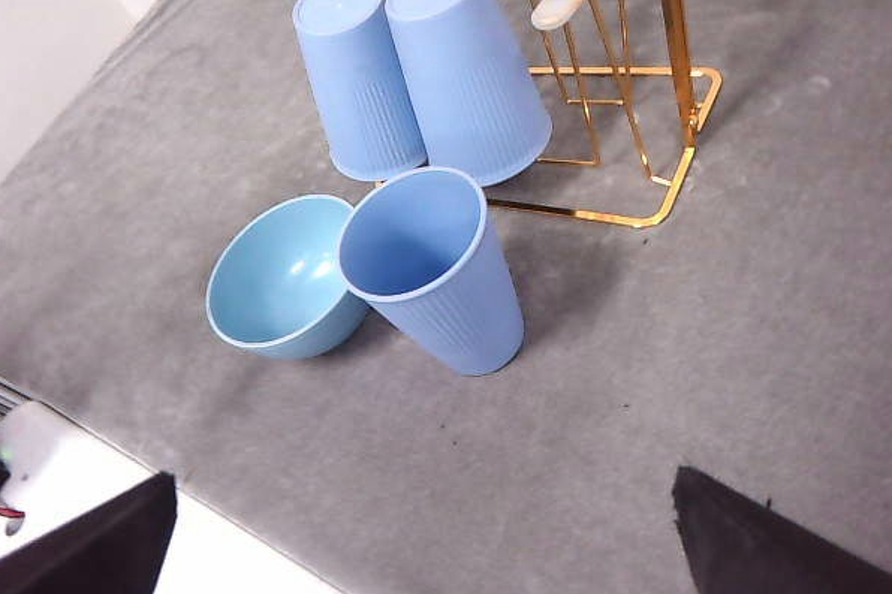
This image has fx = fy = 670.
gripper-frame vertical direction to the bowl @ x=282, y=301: down
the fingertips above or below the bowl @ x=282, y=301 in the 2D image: below
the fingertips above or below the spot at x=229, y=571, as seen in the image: above
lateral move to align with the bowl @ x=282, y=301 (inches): 4 left
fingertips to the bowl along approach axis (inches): 14
